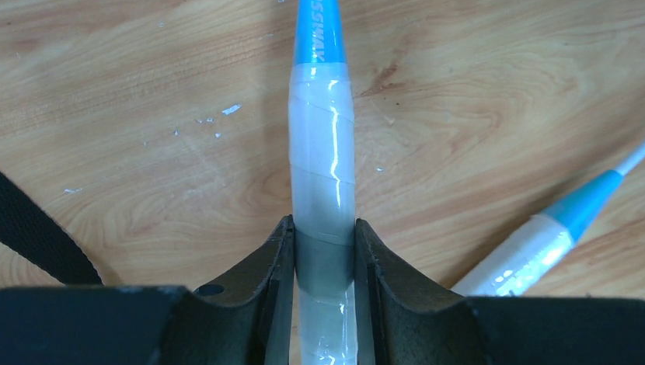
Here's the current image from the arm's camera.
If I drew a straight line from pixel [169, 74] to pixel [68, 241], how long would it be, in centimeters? About 9.0 cm.
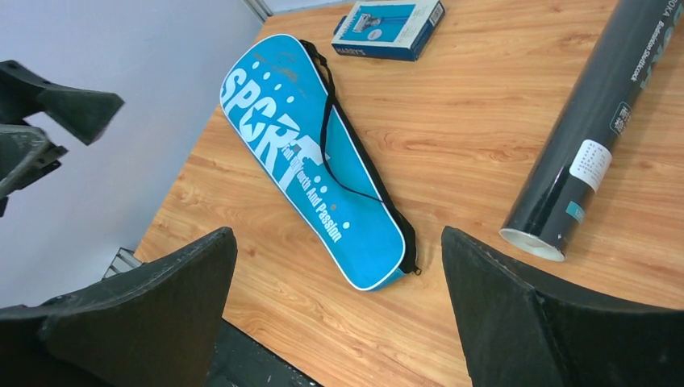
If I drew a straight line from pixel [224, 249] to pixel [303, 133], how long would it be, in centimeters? About 49.4 cm.
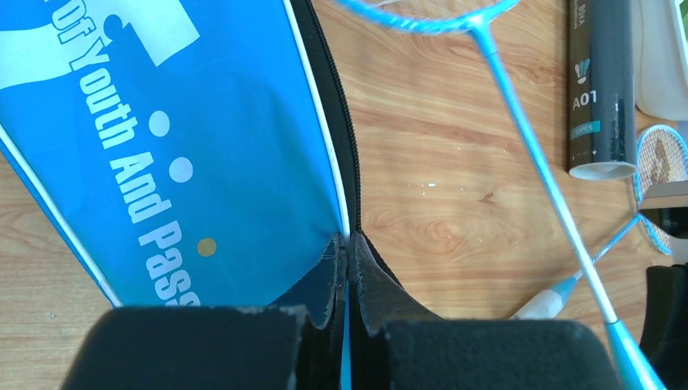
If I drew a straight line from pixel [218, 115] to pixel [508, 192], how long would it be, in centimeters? About 31.8 cm.
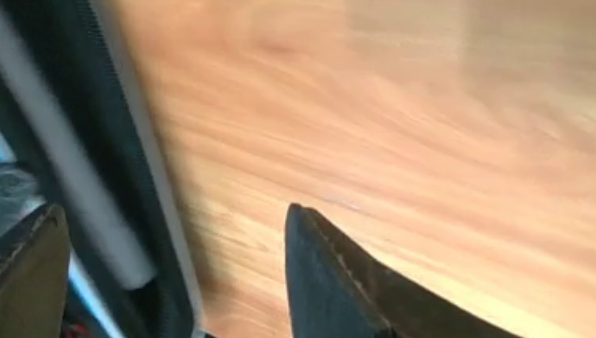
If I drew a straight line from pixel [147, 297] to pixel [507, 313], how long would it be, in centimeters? About 14.8 cm.
